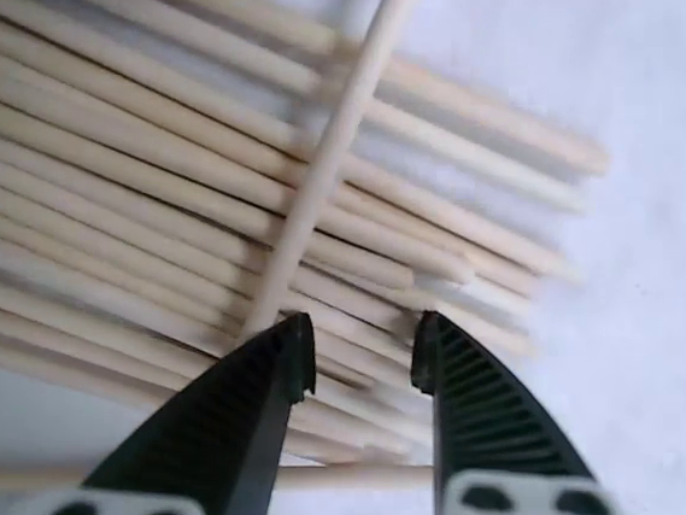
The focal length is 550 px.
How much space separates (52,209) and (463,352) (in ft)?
0.324

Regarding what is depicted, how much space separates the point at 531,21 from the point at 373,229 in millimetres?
56

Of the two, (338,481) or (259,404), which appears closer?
(259,404)

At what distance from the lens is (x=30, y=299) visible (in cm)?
13.5

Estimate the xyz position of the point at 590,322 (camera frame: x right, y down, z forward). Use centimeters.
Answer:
(6.3, 1.7, 14.2)

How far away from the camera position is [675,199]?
0.132 m

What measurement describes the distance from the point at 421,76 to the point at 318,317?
0.061 m

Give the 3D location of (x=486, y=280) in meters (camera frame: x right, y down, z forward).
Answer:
(0.035, 0.006, 0.135)

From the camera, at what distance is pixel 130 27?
11.7 cm

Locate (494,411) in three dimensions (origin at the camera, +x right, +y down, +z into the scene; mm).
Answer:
(26, 27, 97)

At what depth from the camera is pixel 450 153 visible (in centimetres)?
12.5

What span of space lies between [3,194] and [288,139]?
0.068 metres

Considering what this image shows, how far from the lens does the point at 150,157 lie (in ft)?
0.399

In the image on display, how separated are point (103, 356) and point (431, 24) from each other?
0.113 meters

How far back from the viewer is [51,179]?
0.409 ft

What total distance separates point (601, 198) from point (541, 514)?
0.082m

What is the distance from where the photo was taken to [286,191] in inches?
4.87

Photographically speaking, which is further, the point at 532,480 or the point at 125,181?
the point at 125,181

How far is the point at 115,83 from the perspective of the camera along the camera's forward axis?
0.387ft

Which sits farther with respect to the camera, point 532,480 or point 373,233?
point 373,233

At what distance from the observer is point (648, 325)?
143 mm
